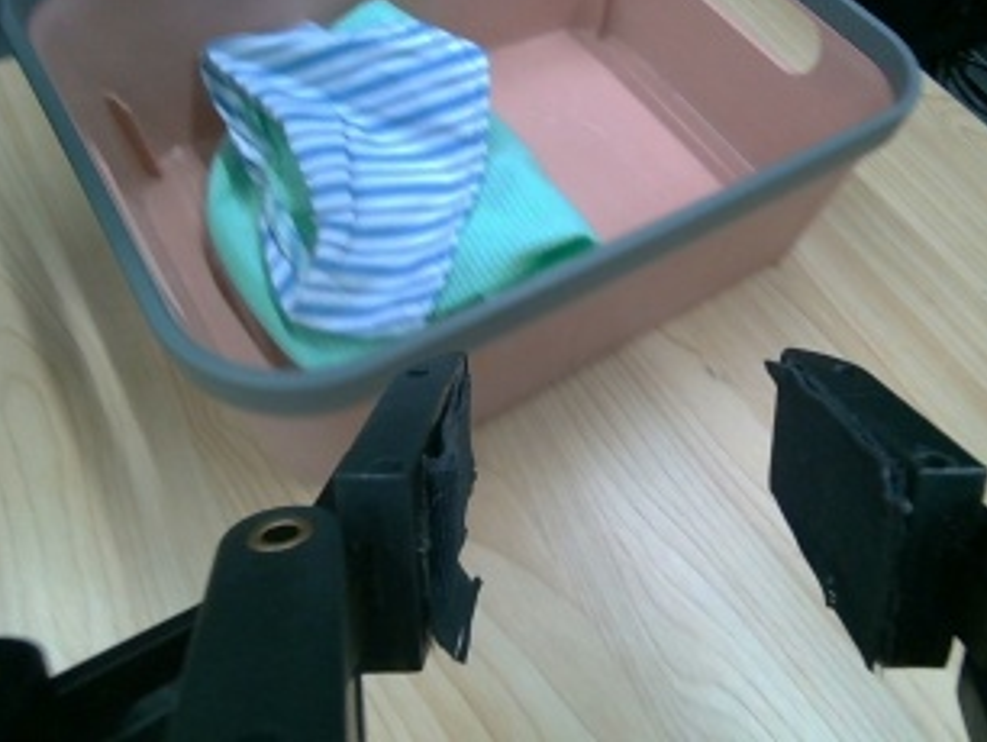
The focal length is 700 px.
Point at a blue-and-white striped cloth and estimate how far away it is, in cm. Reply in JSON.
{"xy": [353, 108], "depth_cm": 27.5}
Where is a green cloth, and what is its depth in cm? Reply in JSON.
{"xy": [527, 233], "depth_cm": 25.7}
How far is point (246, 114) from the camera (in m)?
0.270
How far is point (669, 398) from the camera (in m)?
0.271
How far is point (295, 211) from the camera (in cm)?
25.8
